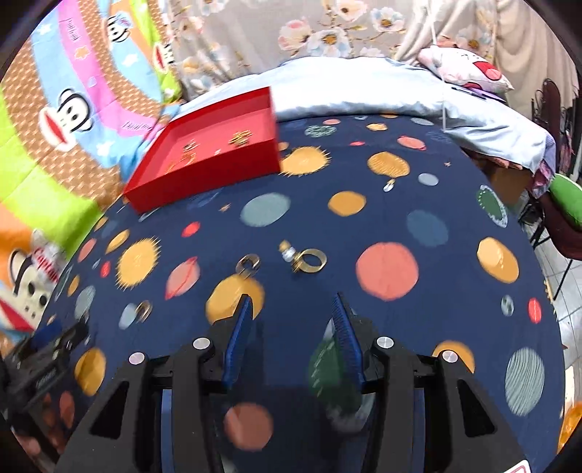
closer one? pixel <381, 372> / pixel <239, 427>
Tell me briefly.
Pixel <381, 372> is in front.

Checking: how far is pixel <175, 138> from my camera right now? A rough figure will do. Tell me briefly.
Around 0.42 meters.

Compared to pixel <390, 246>, how much farther from the lens is pixel <224, 57>? A rough figure will do. Tell me briefly.
Around 0.68 meters, I think.

Determine whether pixel <229, 123> is positioned at a distance of less than 0.55 meters from the camera. Yes or no?
Yes.

Estimate depth: pixel <196, 140>. A rough figure will do. Tell me briefly.
The camera is 0.39 meters from pixel <196, 140>.

